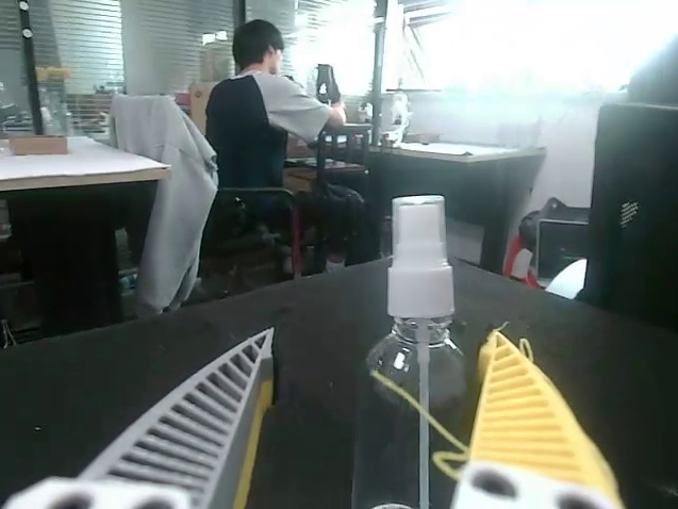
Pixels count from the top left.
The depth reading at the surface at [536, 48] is 2.11 metres.
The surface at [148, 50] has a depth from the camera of 2.49 metres.
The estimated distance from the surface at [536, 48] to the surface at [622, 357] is 2.09 metres.
